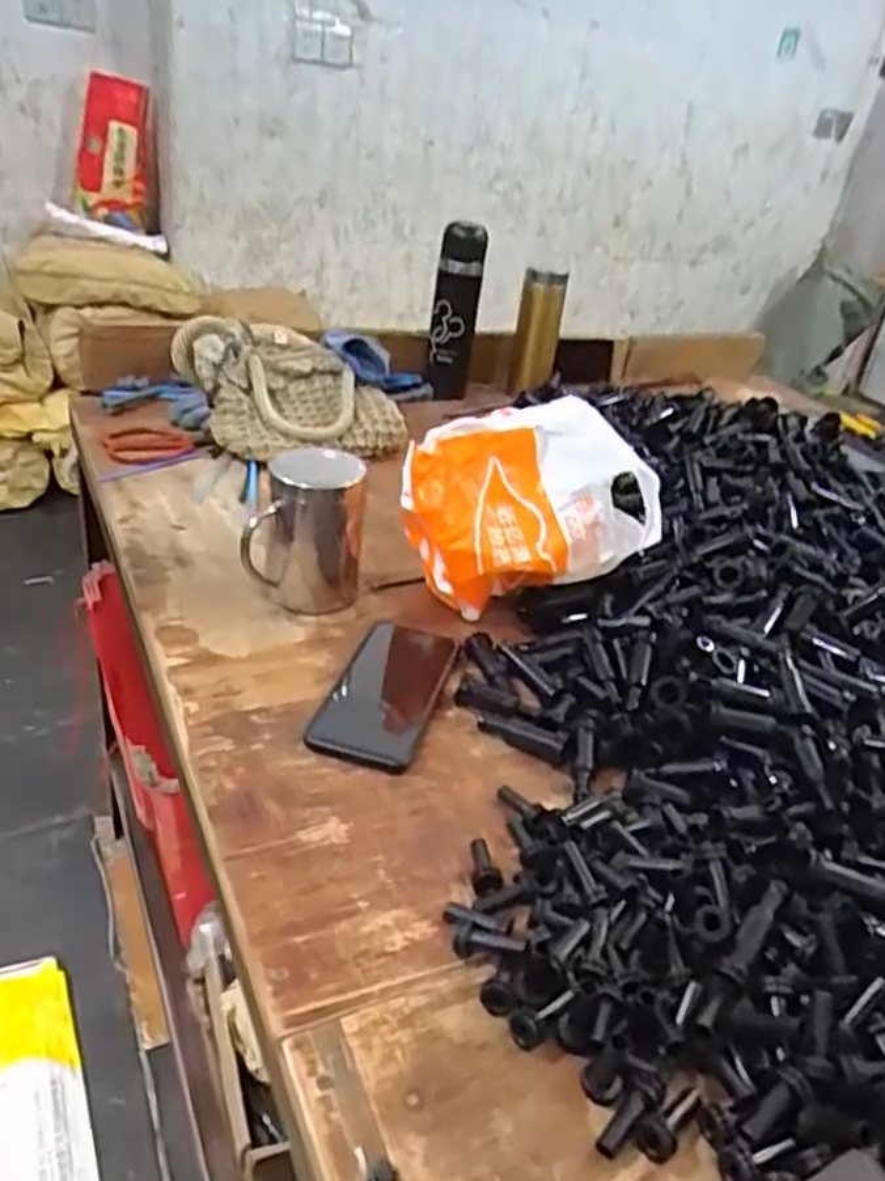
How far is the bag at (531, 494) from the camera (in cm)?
71.8
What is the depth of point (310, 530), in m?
0.67
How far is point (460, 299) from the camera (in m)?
1.17
